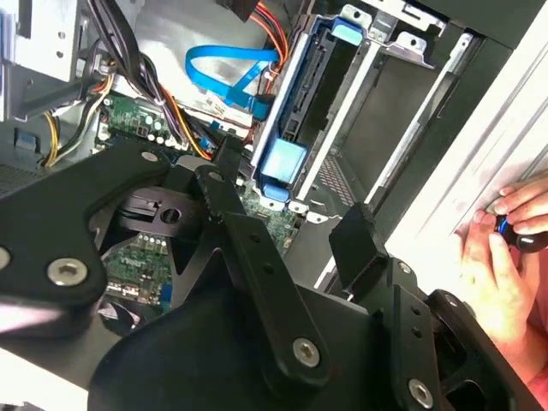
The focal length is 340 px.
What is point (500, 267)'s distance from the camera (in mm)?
393

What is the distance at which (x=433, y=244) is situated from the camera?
1.502 ft

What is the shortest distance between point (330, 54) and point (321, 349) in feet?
0.570

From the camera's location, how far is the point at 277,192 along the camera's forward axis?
22.7 cm

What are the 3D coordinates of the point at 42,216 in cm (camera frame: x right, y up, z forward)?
(-4.7, -0.3, 6.9)

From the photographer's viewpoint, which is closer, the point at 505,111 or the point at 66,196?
the point at 66,196

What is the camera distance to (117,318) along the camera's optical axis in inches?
15.09

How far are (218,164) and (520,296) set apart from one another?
456 mm

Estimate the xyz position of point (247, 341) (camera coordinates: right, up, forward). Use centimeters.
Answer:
(-0.5, -2.9, 7.1)

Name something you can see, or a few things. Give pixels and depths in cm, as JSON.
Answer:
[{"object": "disk", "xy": [304, 94], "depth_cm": 20.5}]

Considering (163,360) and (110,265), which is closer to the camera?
(163,360)

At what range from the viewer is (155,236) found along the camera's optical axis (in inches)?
16.21

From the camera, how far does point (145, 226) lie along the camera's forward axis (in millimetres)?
105

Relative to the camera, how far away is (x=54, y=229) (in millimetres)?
68

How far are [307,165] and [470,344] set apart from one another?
0.151 metres

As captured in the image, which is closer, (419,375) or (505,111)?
(419,375)

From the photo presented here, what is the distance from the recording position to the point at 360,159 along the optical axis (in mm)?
313

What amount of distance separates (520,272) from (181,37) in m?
0.489
